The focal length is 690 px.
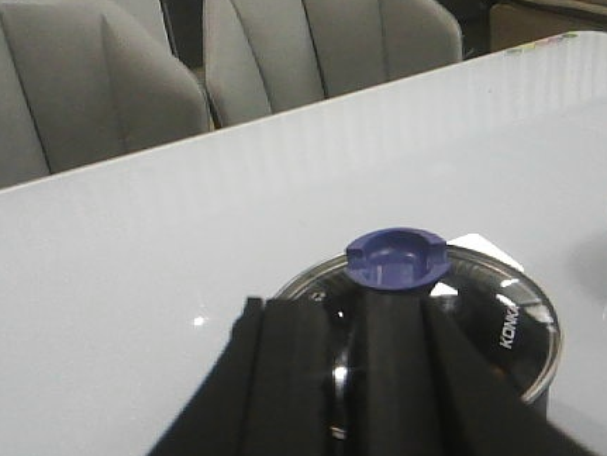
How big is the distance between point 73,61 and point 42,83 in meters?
0.061

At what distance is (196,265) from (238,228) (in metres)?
0.067

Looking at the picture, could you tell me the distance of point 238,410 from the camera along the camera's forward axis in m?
0.084

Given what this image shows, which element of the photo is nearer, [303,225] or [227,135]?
[303,225]

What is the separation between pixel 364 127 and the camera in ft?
2.915

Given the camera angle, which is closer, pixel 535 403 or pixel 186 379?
pixel 535 403

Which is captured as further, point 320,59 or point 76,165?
point 320,59

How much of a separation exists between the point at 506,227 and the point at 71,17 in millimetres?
800

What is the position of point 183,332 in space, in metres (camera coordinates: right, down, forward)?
(-0.096, 0.084, 0.569)

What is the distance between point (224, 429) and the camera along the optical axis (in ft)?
0.265

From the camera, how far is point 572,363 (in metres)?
0.478

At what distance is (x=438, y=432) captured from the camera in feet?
0.281

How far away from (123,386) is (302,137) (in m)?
0.451

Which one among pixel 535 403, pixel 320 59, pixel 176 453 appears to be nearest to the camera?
pixel 176 453

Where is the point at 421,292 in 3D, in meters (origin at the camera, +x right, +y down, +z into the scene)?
(0.062, 0.034, 0.363)

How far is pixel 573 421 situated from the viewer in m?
0.437

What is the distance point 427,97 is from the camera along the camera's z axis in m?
0.948

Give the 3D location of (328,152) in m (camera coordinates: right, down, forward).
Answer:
(0.031, -0.092, 0.834)

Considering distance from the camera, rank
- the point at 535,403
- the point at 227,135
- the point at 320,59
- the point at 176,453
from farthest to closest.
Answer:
the point at 320,59 → the point at 227,135 → the point at 535,403 → the point at 176,453

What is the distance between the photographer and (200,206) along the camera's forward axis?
759 millimetres

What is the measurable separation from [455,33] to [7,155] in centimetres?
77.8

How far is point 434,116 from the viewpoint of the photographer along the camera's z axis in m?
0.891

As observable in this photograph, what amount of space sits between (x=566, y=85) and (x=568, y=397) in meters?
0.591
